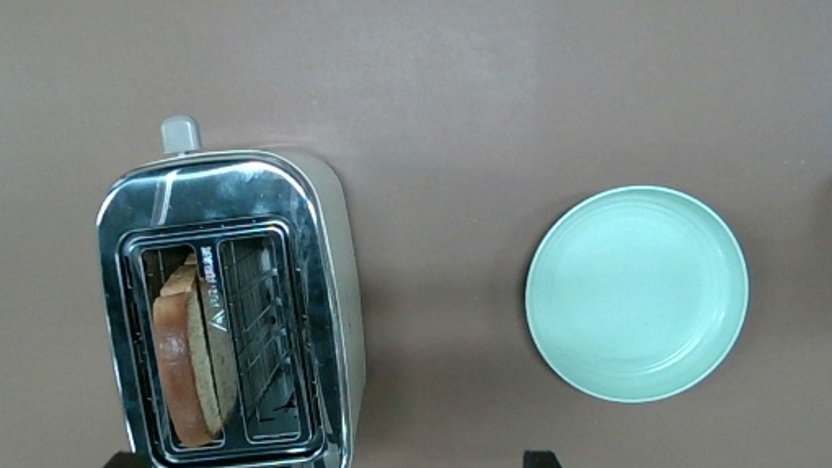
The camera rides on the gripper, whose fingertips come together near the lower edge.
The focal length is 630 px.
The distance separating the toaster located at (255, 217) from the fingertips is 26 centimeters.
